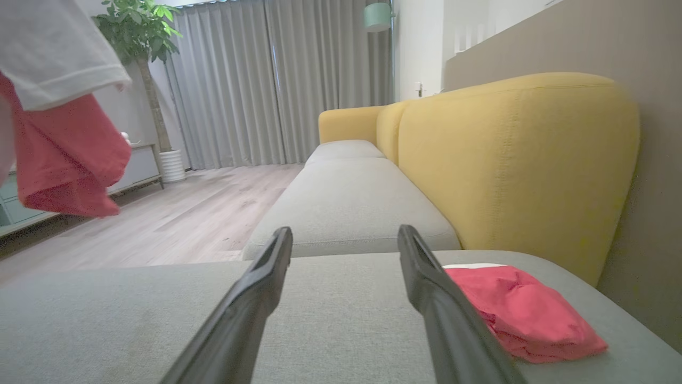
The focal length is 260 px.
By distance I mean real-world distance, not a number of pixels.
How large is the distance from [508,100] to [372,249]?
0.42 m

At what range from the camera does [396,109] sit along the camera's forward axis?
169.4 centimetres

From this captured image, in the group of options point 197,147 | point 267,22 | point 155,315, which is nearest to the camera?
point 155,315

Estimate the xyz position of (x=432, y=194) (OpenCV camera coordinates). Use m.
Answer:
(0.310, -0.063, 0.893)

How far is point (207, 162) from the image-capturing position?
12.715 feet

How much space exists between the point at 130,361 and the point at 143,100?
12.322 feet

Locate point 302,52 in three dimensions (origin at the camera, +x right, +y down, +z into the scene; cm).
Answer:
(-50.7, -207.5, 334.5)

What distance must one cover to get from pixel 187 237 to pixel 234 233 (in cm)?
28.6

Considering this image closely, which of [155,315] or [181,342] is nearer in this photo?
[181,342]

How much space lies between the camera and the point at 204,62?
3408 mm

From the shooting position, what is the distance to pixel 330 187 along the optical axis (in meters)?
0.97

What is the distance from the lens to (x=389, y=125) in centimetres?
178.2

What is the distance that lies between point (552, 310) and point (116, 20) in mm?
3745

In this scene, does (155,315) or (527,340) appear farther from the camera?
(155,315)

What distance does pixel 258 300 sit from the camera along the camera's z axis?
0.07 metres

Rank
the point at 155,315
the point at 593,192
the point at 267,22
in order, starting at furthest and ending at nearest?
the point at 267,22 > the point at 593,192 > the point at 155,315

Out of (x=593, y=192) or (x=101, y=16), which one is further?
(x=101, y=16)

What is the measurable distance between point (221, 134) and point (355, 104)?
1.95 metres

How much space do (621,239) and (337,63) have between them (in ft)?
11.60

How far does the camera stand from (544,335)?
243 millimetres

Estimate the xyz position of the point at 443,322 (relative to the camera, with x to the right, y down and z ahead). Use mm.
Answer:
(26, 29, 68)

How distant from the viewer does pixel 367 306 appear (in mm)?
339

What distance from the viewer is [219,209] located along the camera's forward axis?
6.638ft
